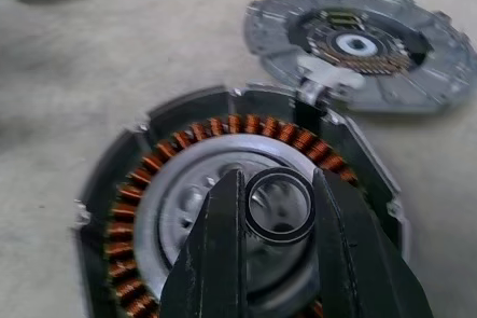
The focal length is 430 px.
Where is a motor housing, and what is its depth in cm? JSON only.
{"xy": [109, 295], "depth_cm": 11.2}
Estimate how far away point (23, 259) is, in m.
0.130
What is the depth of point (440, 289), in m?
0.111
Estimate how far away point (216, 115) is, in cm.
13.9
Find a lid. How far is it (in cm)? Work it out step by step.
Location: (431, 69)
Edge pixels: (249, 5), (476, 90)
Apparent size = sqrt((476 - 249)^2 + (90 - 5)^2) = 242 px
Real size ≈ 9.1 cm
Depth = focal length * real size / apparent size = 430 * 9.1 / 242 = 16.2 cm
